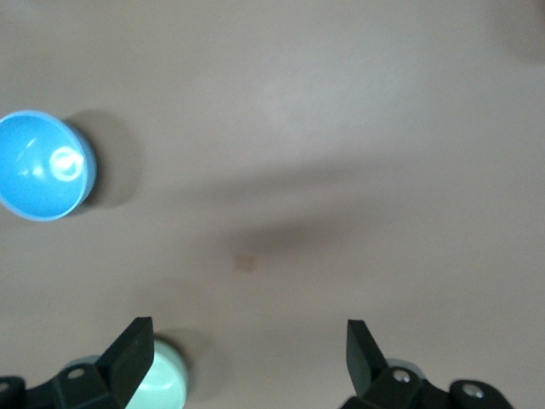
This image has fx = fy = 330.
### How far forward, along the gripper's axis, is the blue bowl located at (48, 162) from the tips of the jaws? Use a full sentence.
Moving straight along its axis, the tool tip reaches the level of the blue bowl located at (48, 162) after 300 mm.

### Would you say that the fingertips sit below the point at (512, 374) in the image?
No.

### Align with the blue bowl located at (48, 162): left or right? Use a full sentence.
Compared with the jaws, the blue bowl located at (48, 162) is off to the left.

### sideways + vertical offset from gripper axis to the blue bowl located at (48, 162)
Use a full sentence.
It's 298 mm to the left and 86 mm up in the gripper's frame.

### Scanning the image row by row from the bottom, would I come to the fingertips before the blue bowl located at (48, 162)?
Yes.

